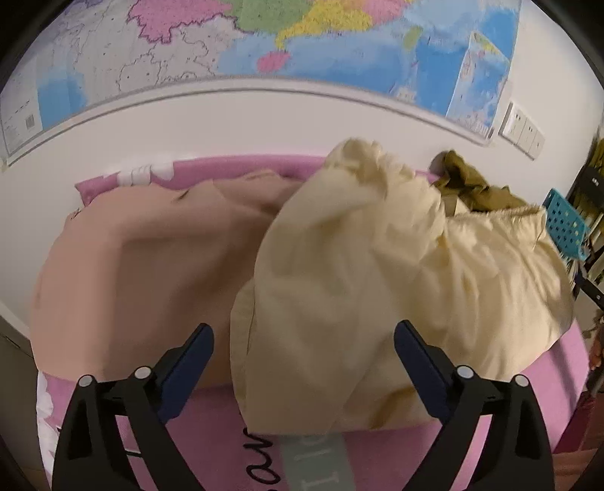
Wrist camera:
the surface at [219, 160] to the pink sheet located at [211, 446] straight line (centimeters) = 33
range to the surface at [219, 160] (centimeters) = 28
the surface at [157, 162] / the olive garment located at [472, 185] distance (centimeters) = 52
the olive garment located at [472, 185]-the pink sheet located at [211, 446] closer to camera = pink sheet
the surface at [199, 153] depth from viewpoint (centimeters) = 27
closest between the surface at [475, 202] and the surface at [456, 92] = surface at [456, 92]
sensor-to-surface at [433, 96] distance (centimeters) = 25
